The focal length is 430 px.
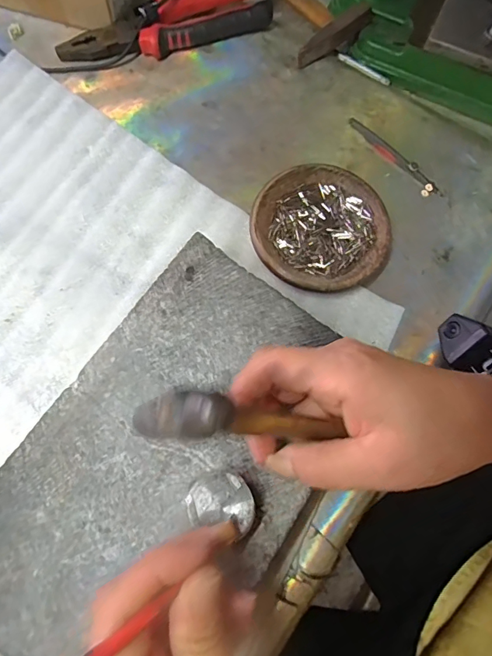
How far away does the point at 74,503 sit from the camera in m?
0.241

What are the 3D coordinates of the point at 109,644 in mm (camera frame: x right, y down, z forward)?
(-48, 110, 155)

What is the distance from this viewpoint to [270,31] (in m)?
0.436

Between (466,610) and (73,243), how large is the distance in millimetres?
406

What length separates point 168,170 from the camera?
1.229 feet

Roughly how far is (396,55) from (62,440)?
1.478 ft

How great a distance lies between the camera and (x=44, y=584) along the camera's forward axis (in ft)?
0.756

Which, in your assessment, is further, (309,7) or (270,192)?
(309,7)

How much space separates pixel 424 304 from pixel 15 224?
34.1cm

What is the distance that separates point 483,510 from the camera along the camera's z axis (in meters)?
0.502

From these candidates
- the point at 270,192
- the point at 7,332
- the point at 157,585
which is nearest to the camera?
the point at 157,585

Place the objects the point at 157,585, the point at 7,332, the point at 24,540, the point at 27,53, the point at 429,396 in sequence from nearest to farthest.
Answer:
1. the point at 157,585
2. the point at 429,396
3. the point at 24,540
4. the point at 7,332
5. the point at 27,53

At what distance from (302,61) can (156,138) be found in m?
0.166

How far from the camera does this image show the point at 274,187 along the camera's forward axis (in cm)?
36.1

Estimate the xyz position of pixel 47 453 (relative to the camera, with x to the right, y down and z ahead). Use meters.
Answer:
(-0.113, 0.071, 0.248)

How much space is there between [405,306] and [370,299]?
0.091 feet

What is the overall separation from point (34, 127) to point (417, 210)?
35.2 cm

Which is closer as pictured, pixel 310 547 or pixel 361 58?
pixel 310 547

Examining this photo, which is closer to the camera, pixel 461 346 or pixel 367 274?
pixel 461 346

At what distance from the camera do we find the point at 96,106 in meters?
0.396

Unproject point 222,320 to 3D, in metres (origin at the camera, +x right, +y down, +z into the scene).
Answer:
(-0.015, -0.005, 0.278)

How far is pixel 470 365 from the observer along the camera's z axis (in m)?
0.281

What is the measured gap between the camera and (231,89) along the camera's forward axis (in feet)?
1.342
